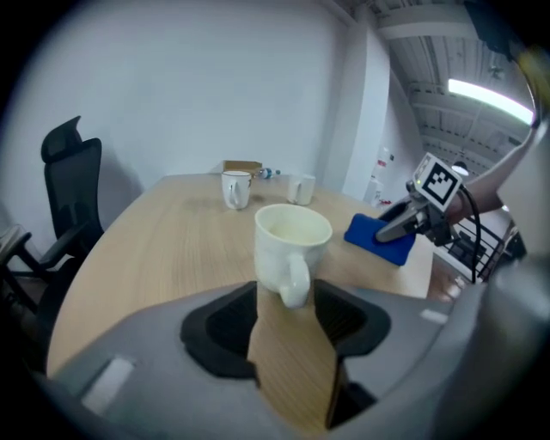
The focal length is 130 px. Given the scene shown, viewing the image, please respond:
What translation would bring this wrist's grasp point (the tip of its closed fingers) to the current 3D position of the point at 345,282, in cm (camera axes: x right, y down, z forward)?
(9.8, 4.8, 7.0)

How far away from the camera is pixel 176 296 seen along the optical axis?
4.77 inches

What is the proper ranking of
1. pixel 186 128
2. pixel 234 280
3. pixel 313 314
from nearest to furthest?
pixel 313 314
pixel 234 280
pixel 186 128

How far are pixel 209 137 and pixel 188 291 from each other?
815 mm

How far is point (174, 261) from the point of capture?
0.541 feet

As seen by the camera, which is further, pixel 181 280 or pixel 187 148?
pixel 187 148

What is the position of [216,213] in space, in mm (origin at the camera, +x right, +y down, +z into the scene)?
(-161, -13, 313)

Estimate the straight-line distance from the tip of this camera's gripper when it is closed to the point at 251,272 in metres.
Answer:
0.089

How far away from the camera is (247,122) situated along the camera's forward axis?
68.7 centimetres

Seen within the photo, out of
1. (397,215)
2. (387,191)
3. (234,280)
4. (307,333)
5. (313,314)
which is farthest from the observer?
(387,191)

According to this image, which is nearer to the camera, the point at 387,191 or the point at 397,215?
the point at 397,215

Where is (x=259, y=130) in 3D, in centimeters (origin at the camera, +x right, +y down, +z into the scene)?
(-13.0, -57.9, 74.4)

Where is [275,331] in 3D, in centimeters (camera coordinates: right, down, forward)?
(-0.4, 12.3, 11.4)

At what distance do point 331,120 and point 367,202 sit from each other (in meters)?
1.038

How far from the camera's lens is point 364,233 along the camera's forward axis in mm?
249

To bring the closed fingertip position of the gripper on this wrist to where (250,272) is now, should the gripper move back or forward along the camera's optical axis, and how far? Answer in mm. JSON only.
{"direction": "forward", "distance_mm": 70}

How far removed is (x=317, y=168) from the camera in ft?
3.642

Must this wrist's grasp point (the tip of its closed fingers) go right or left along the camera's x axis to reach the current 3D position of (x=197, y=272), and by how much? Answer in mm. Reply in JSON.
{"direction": "left", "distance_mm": 125}

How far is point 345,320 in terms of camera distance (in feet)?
0.215

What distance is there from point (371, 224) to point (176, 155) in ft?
3.091

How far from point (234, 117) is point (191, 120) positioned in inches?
9.87

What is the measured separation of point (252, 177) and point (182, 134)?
0.484 meters

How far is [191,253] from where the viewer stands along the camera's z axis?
187 mm

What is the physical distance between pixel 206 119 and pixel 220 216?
26.73 inches

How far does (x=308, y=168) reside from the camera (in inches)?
42.28

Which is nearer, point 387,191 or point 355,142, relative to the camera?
point 355,142

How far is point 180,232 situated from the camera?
0.742 feet
